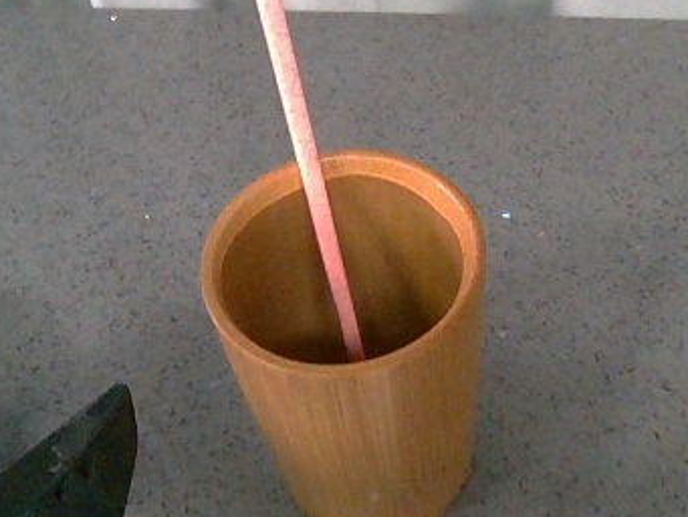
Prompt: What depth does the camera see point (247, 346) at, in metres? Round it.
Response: I'd estimate 0.21 metres.

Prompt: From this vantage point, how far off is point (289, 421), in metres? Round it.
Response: 0.23 metres, roughly.

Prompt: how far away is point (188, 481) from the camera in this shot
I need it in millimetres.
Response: 324 millimetres from the camera.

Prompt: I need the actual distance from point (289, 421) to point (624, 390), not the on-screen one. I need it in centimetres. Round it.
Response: approx 17 centimetres

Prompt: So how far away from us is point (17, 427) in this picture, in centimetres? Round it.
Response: The camera is 35 centimetres from point (17, 427).

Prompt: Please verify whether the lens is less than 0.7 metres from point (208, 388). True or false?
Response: True.

